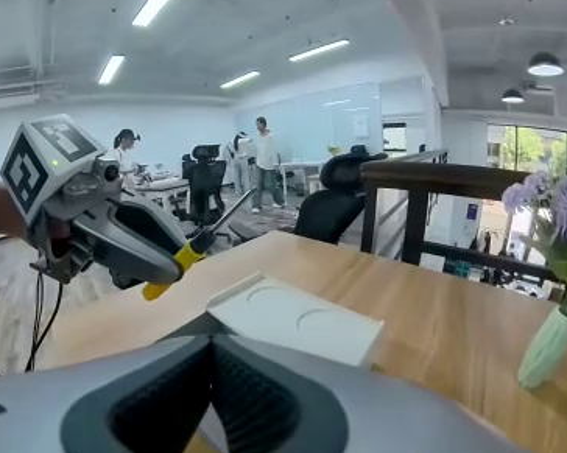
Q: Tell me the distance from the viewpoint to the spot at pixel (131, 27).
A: 2474 mm
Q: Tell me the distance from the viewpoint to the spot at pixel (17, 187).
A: 113 mm
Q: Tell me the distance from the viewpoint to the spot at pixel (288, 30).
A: 3780 mm
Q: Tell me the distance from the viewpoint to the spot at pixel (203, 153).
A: 2165 mm
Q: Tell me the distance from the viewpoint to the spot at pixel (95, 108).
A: 3437 mm
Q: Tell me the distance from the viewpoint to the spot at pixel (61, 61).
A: 2376 mm
